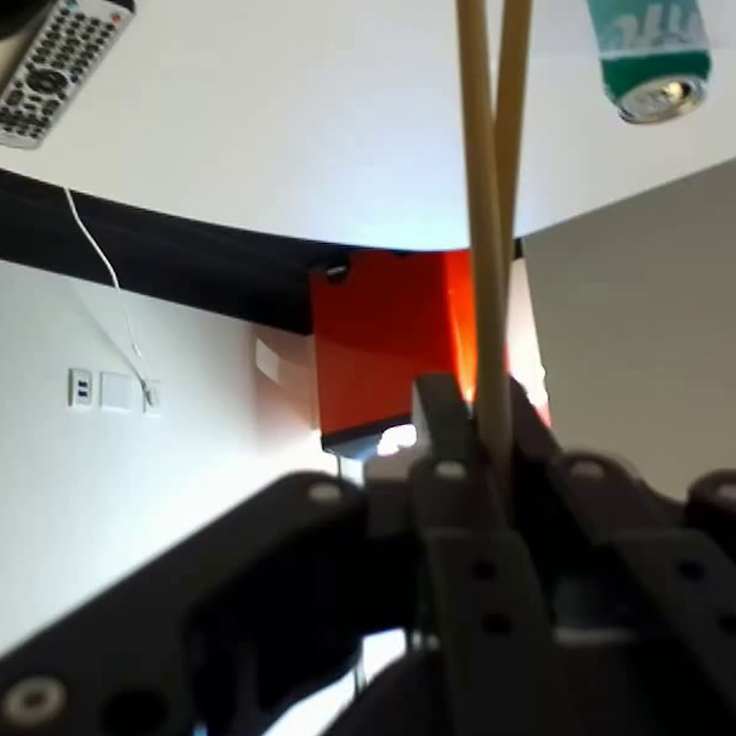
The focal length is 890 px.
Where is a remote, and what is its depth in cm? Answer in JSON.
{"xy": [88, 17], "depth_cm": 58.7}
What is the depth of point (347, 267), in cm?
319.3
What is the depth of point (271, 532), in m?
0.111
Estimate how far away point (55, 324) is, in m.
2.618
